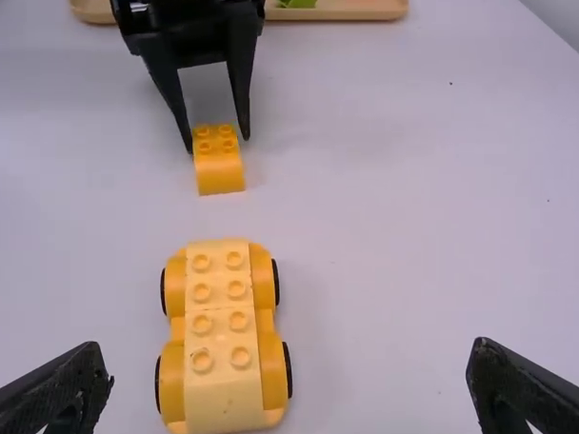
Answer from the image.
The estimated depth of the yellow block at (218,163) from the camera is 25.0 centimetres.
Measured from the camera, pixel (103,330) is 19.9 centimetres away.
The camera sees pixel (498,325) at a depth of 21.8 centimetres.
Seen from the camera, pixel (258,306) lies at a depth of 19.2 centimetres.
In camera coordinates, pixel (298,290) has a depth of 22.2 centimetres.
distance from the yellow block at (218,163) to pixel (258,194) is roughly 3.6 centimetres
